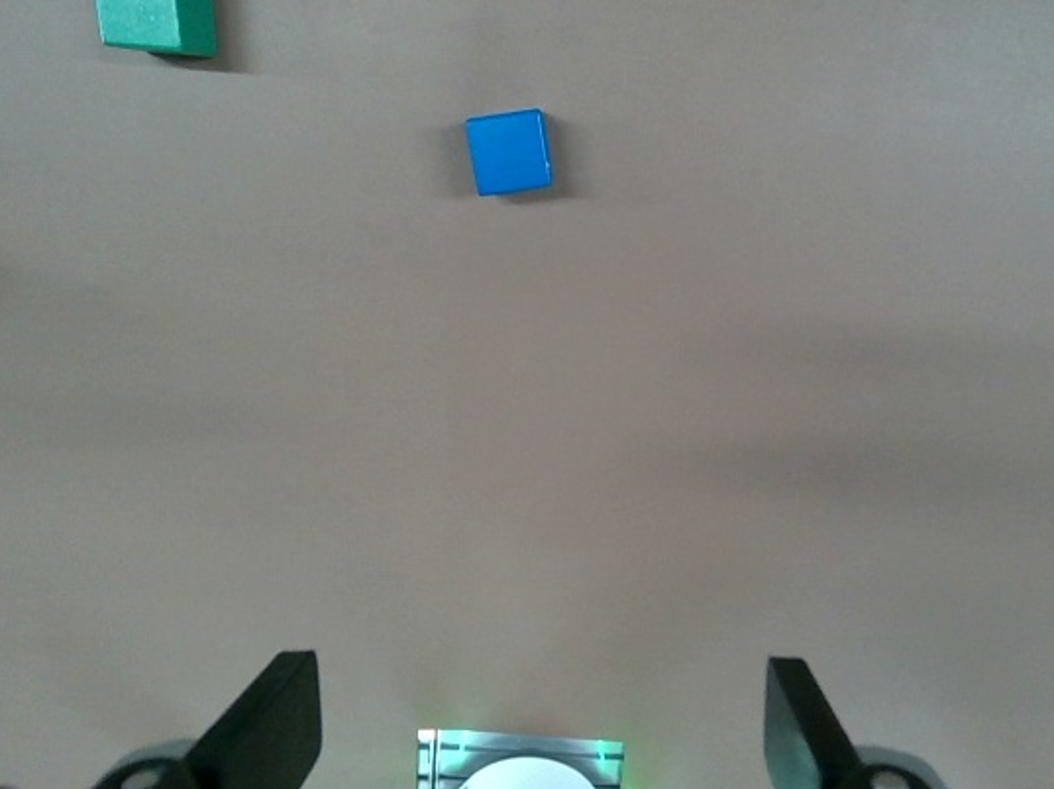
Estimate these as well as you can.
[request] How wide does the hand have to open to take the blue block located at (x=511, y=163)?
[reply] 0.051m
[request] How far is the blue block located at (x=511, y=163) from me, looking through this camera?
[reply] 0.501m
